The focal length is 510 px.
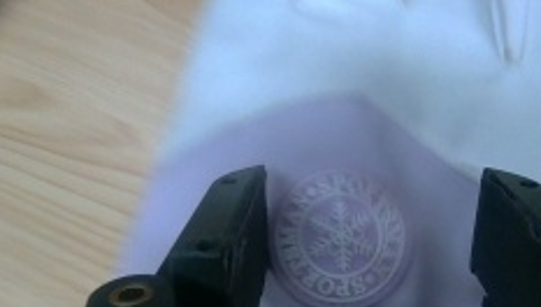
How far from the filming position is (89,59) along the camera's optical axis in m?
0.184

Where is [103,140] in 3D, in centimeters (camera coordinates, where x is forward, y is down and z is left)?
(16.9, -0.4, 5.3)

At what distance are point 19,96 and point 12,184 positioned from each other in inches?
1.31

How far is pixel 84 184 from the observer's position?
6.40 inches

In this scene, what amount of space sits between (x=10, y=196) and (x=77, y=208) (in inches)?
0.89

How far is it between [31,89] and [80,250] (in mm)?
63

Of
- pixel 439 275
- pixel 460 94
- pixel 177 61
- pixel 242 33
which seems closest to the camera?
pixel 439 275

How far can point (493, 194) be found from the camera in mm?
88

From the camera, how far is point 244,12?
0.156 meters

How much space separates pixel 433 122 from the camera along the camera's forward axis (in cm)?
12.8

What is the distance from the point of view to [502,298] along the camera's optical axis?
0.263 ft

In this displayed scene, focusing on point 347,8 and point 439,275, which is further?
point 347,8

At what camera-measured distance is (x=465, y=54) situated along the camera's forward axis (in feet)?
0.439

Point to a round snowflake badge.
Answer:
(337, 238)

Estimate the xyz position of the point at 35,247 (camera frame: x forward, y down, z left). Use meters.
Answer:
(0.155, 0.028, 0.069)

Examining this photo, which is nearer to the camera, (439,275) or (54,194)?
(439,275)

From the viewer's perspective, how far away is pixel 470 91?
13.0cm

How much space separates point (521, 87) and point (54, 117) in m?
0.146
